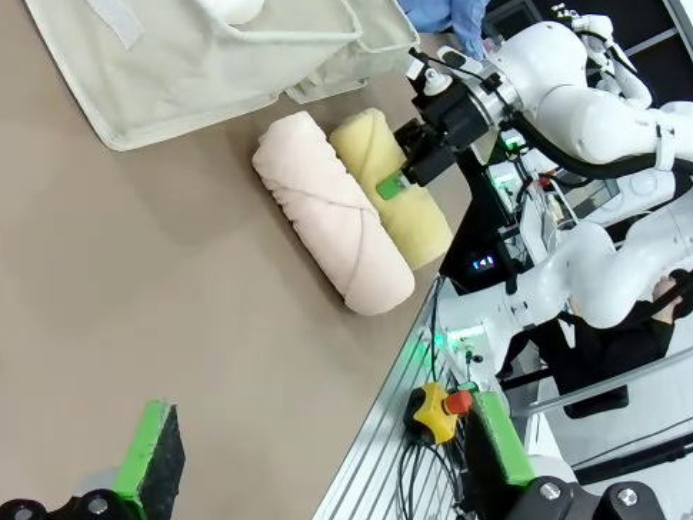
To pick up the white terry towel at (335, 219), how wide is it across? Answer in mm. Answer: 78 millimeters.
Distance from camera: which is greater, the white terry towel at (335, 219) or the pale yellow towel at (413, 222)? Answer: The pale yellow towel.
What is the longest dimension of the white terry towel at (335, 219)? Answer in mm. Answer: 212 millimeters.
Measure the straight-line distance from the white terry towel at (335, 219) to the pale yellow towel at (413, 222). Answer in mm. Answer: 199 millimeters.
